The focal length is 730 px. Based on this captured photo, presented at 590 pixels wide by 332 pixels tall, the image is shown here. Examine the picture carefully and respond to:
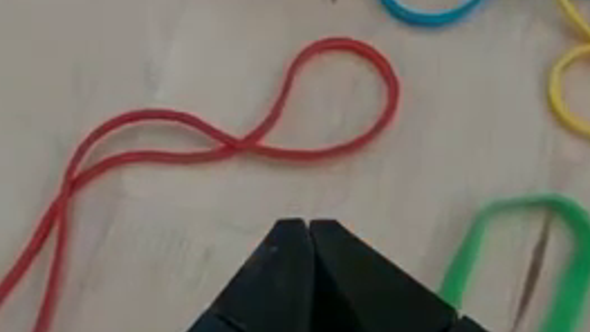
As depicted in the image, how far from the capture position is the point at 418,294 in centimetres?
8.2

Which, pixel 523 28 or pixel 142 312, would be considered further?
pixel 523 28

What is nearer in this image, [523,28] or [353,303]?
[353,303]

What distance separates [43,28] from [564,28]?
0.136m

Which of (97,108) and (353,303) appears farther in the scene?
(97,108)

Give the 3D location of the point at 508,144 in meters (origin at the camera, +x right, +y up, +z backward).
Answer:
(0.051, 0.005, -0.184)

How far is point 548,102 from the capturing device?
0.189m

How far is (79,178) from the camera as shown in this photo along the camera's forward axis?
0.557 ft

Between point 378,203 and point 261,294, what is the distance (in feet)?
0.326

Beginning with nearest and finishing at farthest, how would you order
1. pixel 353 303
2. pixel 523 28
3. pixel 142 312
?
pixel 353 303, pixel 142 312, pixel 523 28

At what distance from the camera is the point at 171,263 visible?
0.166 metres

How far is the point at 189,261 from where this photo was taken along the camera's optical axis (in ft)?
0.548

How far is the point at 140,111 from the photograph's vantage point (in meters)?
0.175

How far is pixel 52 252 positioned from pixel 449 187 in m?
0.095

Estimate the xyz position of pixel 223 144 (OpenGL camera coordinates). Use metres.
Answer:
(-0.018, 0.005, -0.176)

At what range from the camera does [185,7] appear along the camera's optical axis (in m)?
0.187

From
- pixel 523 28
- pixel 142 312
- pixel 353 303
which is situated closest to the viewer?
pixel 353 303

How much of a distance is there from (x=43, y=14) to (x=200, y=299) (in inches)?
3.31

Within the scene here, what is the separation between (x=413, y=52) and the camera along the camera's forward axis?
0.621ft

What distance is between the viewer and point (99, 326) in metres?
0.160

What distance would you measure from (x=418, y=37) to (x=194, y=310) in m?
0.090

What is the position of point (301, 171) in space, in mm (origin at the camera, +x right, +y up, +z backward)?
(1, -1, -176)
